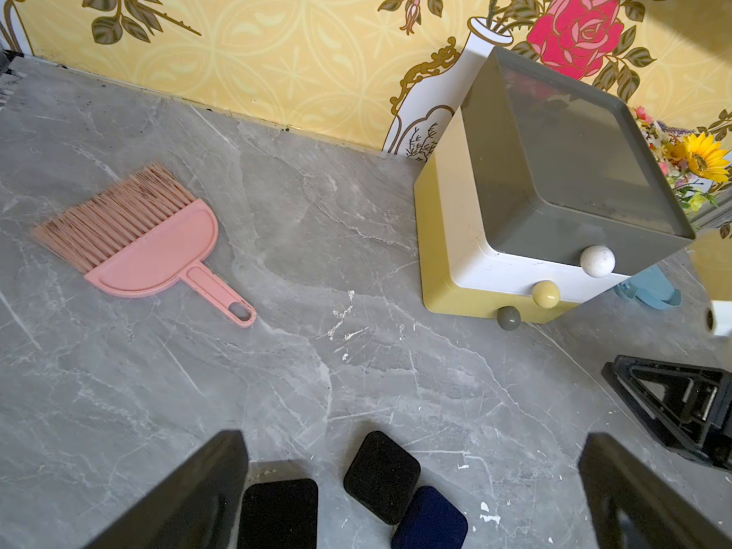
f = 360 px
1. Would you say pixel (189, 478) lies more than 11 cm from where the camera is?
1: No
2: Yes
1: No
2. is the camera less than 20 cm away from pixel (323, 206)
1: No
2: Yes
1: No
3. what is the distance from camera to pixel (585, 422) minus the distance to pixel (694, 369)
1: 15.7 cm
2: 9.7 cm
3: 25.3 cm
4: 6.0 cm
1: 15.7 cm
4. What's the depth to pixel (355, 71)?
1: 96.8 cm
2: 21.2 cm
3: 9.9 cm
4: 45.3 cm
4: 45.3 cm
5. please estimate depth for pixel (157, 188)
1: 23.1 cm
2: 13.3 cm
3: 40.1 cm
3: 40.1 cm
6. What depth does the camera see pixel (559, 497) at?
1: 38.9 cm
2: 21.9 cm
1: 38.9 cm
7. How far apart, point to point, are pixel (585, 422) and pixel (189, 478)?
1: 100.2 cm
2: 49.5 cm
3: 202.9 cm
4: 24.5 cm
2: 49.5 cm
